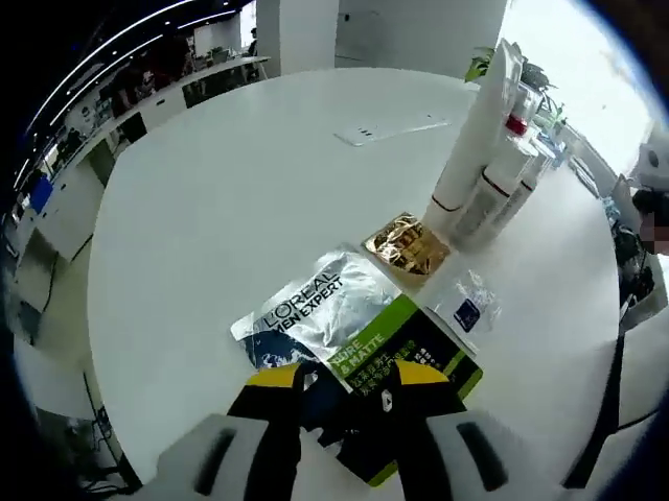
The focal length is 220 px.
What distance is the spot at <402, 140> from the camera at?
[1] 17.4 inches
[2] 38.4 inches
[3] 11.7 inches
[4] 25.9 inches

3

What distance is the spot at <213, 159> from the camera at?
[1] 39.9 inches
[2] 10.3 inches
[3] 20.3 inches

2

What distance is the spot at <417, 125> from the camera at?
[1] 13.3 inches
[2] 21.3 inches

1

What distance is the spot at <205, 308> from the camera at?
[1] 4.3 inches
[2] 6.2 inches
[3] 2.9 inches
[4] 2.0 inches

2

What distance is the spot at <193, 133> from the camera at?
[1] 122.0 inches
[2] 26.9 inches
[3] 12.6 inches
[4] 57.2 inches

3

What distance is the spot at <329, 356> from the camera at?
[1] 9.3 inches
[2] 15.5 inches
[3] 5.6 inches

3

